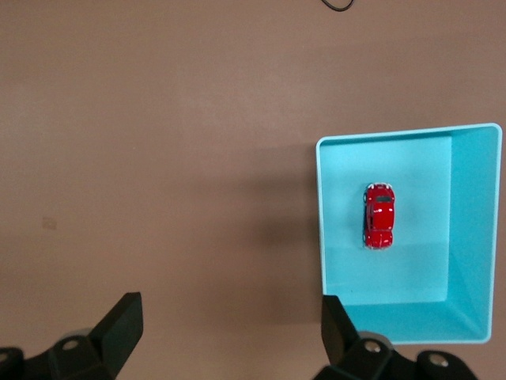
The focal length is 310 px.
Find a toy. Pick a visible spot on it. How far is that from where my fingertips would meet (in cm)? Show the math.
Where the fingertips would meet: at (234, 302), depth: about 16.4 cm
Toy: at (378, 197), depth: about 49.3 cm
Ahead = object depth - fingertip depth = 49.3 - 16.4 = 32.9 cm
Right of the fingertips: about 21.0 cm
Down from the fingertips: about -5.0 cm
Distance = sqrt(ahead^2 + right^2 + down^2) = sqrt(32.9^2 + 21.0^2 + (-5.0)^2) = 39.3 cm
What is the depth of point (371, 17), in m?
0.480
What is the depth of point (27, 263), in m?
0.604
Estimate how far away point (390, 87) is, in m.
0.495
